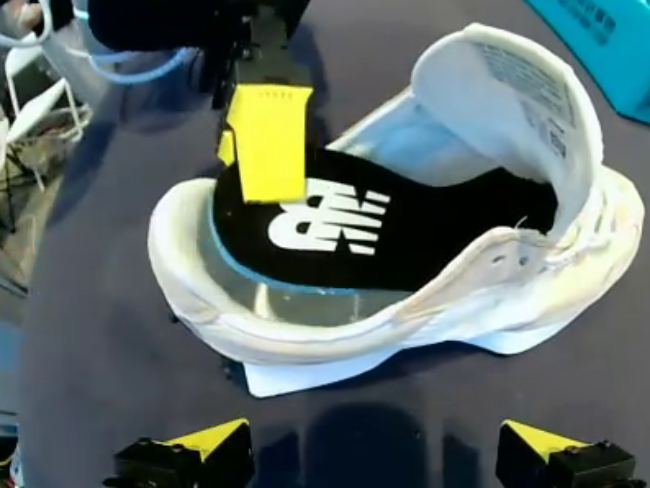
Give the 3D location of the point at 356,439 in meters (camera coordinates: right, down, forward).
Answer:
(0.015, 0.109, 0.170)

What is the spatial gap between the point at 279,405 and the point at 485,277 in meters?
0.142

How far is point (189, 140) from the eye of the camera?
0.975ft

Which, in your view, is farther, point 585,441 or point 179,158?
point 179,158

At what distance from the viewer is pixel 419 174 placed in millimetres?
153

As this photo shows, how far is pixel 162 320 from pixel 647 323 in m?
0.360

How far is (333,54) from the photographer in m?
0.335

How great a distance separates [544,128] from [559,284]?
0.092m

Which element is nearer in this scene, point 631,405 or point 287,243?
point 287,243

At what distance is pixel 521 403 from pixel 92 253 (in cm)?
35.0

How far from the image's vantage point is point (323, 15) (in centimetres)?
39.0

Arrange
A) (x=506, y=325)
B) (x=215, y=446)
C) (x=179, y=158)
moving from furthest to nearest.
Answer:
(x=179, y=158) > (x=506, y=325) > (x=215, y=446)

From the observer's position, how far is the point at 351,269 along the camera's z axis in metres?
0.128

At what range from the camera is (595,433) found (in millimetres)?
145

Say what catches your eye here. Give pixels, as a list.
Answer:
- white shoe (518,293)
- teal shoebox (640,36)

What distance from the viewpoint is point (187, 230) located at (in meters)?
0.110

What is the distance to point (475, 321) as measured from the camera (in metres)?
0.134

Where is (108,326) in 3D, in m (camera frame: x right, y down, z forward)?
(-0.169, 0.054, 0.223)
